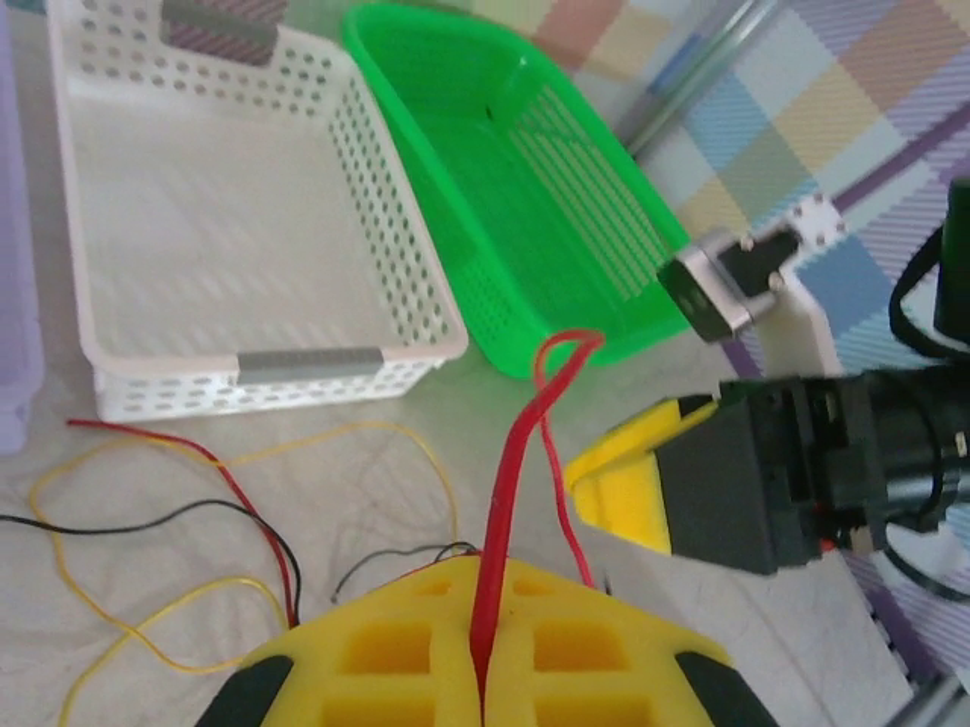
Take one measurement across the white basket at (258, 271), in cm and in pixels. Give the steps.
True span ~ 21.2 cm
Edge pixels: (69, 214), (407, 180)
Span in the image = sqrt((407 - 69)**2 + (214 - 180)**2) = 340 px
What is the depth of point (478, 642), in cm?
6.6
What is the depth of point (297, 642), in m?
0.066
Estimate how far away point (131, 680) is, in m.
0.274
